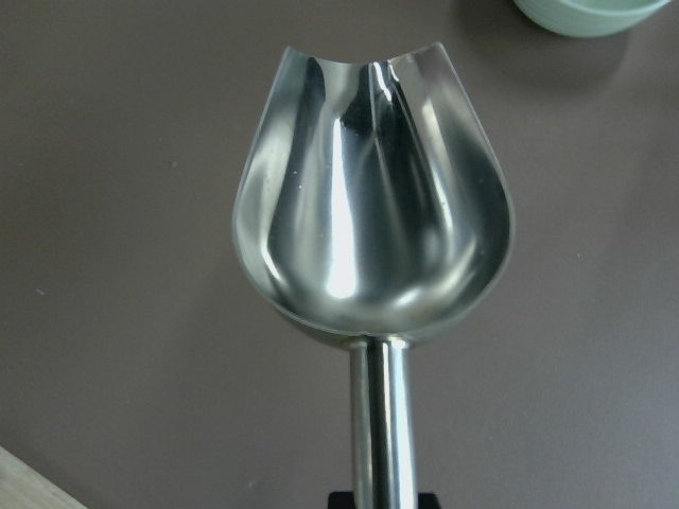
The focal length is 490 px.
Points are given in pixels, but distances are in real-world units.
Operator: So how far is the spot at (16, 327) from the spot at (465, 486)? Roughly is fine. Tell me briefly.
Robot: Roughly 30 centimeters.
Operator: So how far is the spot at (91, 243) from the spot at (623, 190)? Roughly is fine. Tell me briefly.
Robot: Roughly 37 centimeters.
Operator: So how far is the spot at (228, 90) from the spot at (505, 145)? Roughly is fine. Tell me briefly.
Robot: Roughly 20 centimeters.
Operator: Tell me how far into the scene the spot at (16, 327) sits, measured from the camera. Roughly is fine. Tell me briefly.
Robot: About 32 centimeters.
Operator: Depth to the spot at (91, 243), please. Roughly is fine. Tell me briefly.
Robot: 33 centimeters from the camera.
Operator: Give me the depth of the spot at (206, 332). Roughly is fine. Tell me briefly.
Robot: Depth: 32 centimeters.
